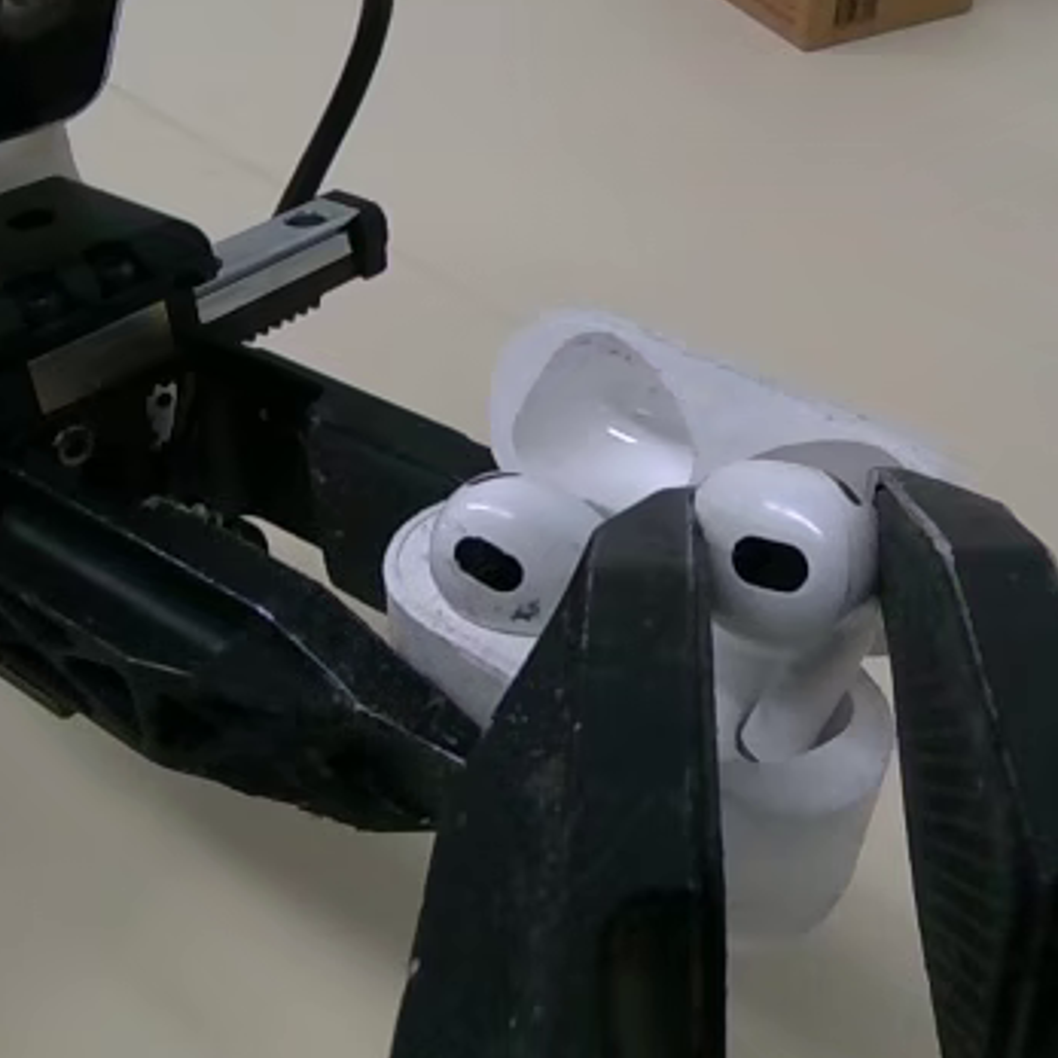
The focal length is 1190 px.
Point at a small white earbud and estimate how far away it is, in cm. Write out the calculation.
Pixel: (507, 541)
Edges: (469, 617), (536, 484)
Apparent span = √((536 - 469)² + (617 - 484)²) = 149 px
True span ≈ 1.4 cm
Distance = focal length · true span / apparent span = 1190 · 1.4 / 149 = 11.2 cm
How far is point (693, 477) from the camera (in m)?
0.105
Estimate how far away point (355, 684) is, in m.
0.109
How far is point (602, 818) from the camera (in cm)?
6.1
